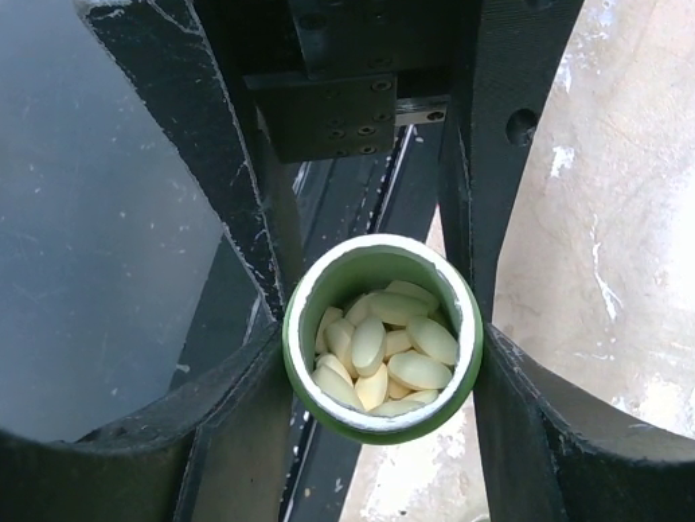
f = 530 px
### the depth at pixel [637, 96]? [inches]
Close to 12.4 in.

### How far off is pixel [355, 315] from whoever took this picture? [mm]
About 134 mm from the camera.

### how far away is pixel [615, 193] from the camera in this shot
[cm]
30.8 cm, roughly.

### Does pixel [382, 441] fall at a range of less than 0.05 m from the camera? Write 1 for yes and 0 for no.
0

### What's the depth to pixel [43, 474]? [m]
That's 0.034 m.

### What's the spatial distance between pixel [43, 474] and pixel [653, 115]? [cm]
Somewhere around 35.8 cm.

